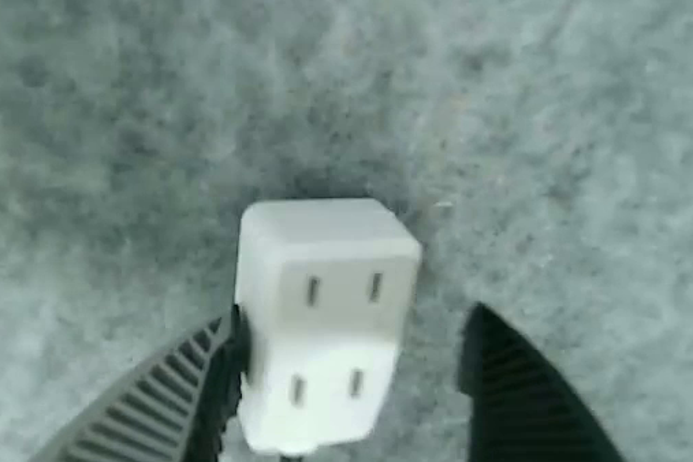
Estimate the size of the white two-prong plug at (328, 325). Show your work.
True size ≈ 4.8 cm
Edge pixels: (328, 200), (328, 443)
Size in pixels = 443 - 200 = 243 px
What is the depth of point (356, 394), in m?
0.117
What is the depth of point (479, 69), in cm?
12.4
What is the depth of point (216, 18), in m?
0.116
